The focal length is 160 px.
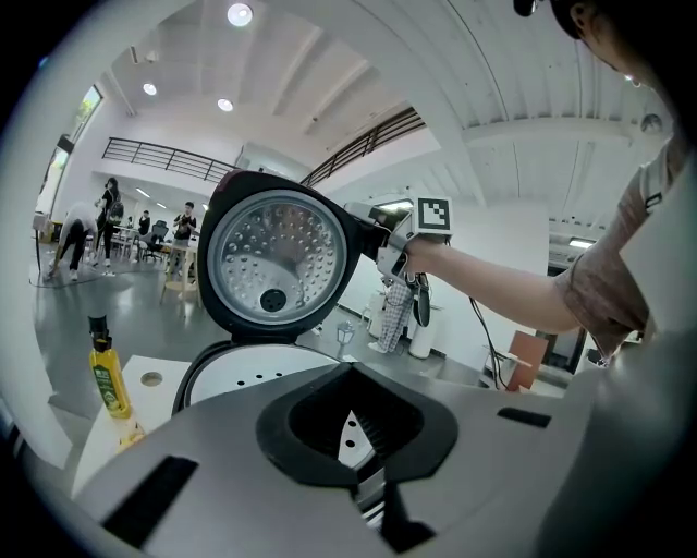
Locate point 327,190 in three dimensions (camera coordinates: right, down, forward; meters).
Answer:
(-0.442, -1.948, 3.221)

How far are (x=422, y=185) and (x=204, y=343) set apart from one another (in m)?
3.556

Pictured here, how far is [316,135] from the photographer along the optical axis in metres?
5.475

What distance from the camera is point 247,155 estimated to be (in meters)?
5.035

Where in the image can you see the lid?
[278, 263]

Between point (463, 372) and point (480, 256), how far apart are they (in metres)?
1.631

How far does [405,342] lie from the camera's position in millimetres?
2631

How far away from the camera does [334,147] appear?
19.045ft

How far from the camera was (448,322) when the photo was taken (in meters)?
2.244

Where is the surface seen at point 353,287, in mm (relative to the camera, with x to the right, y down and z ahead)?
(131, 141, 3995)

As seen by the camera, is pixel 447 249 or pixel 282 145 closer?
pixel 447 249

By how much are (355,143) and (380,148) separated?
1.308 metres

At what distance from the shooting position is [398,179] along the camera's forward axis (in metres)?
2.358

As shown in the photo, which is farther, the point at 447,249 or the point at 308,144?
the point at 308,144

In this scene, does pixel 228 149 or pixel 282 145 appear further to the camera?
pixel 282 145

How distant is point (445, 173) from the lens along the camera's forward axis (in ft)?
6.306

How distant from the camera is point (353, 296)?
12.941 ft

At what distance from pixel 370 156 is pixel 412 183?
812 mm
